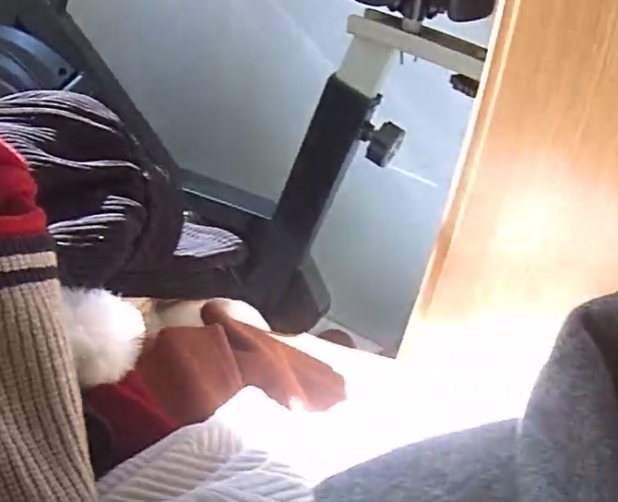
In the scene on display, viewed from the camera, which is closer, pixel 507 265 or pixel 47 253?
pixel 47 253

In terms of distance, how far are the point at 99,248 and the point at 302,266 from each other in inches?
23.37

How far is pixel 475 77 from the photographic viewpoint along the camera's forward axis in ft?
2.24

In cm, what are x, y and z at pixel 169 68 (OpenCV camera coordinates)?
(-25.3, -34.8, 126.0)

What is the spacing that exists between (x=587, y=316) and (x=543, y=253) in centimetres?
23.4

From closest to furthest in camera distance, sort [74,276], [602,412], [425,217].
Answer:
[602,412], [74,276], [425,217]

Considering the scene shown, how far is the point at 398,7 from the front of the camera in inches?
27.53

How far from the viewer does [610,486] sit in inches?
7.30

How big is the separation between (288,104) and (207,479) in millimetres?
960

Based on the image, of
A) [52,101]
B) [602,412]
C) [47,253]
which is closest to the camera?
[602,412]

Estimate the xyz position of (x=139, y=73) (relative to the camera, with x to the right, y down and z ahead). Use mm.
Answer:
(-318, -352, 1293)

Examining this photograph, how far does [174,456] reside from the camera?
1.008 feet

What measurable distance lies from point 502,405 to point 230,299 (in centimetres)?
22.6

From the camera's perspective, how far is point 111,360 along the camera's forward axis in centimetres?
33.4

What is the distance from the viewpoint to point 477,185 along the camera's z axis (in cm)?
44.6

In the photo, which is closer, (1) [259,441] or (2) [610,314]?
(2) [610,314]

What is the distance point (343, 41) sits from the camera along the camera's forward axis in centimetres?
109.6

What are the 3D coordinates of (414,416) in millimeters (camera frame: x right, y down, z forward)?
(63, 95, 395)

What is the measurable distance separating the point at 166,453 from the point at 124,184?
0.600 feet

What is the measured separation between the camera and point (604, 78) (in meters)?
0.37

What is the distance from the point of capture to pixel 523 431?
0.22m

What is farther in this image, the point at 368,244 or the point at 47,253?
the point at 368,244

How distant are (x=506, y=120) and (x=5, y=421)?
1.094ft
